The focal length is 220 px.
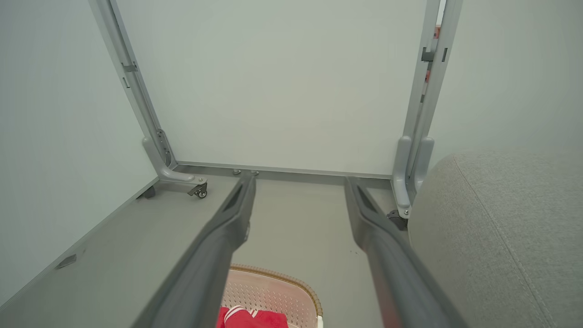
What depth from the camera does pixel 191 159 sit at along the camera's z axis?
0.983m

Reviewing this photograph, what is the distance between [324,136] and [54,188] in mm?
793

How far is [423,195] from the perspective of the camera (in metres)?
0.476

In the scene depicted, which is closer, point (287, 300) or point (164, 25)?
point (287, 300)

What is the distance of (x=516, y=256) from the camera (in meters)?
0.243

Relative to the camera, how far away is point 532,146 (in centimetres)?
63.8

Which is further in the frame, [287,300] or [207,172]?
[207,172]

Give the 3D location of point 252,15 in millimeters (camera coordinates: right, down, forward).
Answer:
(-112, -434, 641)

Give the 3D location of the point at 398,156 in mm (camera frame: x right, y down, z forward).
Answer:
(361, -24, 750)

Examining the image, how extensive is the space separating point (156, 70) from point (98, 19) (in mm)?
209

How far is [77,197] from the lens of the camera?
0.615 m

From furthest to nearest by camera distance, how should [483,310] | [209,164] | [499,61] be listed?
[209,164], [499,61], [483,310]

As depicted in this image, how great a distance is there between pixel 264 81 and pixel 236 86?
4.18 inches

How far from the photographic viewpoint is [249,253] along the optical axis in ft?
2.161

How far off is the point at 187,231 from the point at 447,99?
0.914 meters

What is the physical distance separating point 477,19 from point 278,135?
643 millimetres

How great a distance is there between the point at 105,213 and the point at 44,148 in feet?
0.855

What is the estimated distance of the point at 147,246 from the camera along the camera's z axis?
0.711 meters

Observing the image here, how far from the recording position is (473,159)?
40.4 cm

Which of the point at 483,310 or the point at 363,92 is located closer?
the point at 483,310

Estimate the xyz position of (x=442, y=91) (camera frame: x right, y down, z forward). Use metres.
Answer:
(0.436, -0.208, 0.631)

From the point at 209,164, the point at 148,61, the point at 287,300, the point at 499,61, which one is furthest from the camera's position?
the point at 209,164

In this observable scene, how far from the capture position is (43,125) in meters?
0.527
